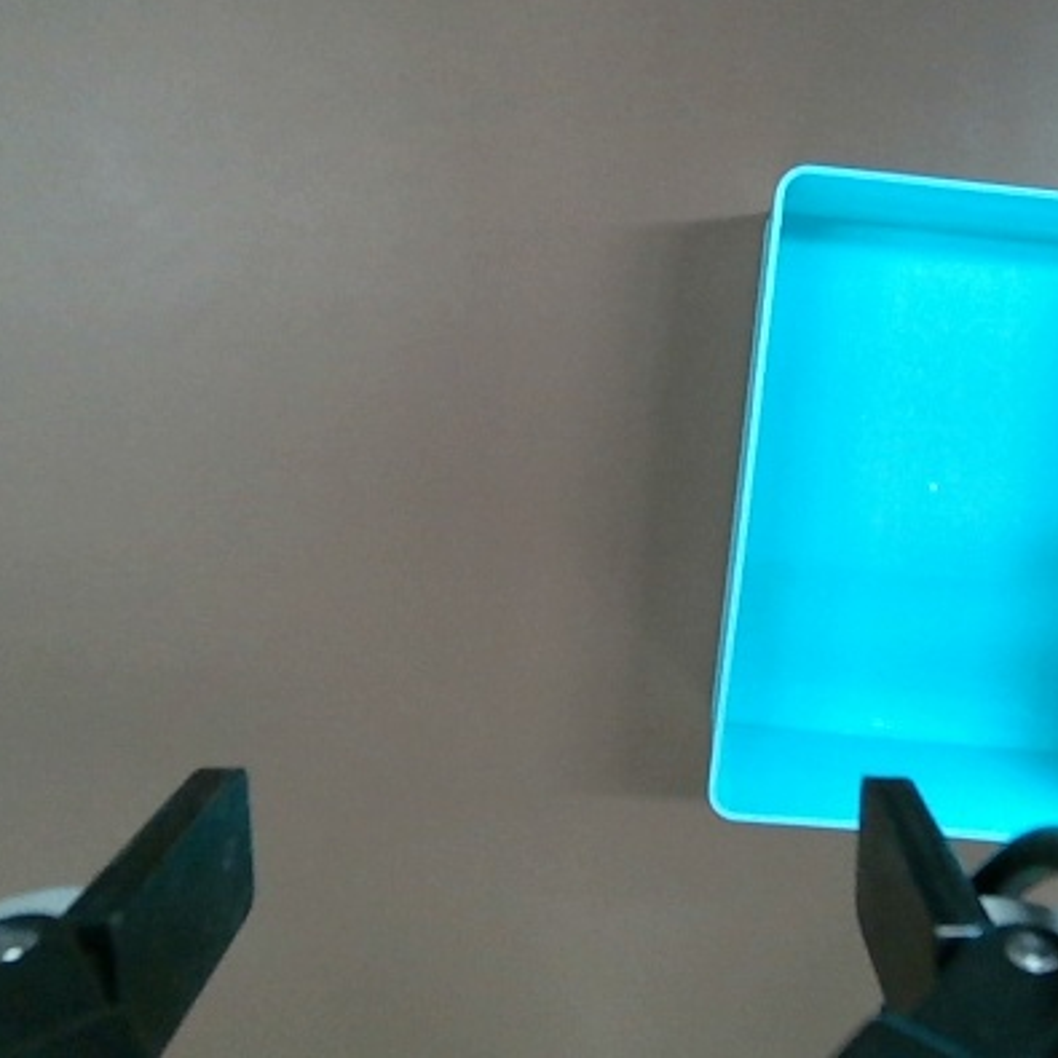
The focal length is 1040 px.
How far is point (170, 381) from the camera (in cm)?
59.0
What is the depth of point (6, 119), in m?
0.576
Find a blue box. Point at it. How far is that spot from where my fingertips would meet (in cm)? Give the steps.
Where the fingertips would meet: at (562, 796), depth ≈ 16.4 cm
Blue box: at (1003, 389), depth ≈ 58.9 cm
Ahead = object depth − fingertip depth = 58.9 − 16.4 = 42.5 cm
Right of the fingertips ≈ 22.3 cm
Down from the fingertips ≈ -7.7 cm
Distance = √(ahead² + right² + down²) = √(42.5² + 22.3² + (-7.7)²) = 48.6 cm
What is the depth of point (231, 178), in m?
0.579
